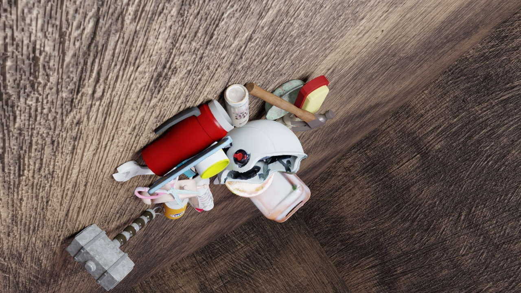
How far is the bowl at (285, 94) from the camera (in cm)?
104.5
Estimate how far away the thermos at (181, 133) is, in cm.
82.3
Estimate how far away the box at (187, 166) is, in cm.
83.3
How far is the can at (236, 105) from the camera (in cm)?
87.5
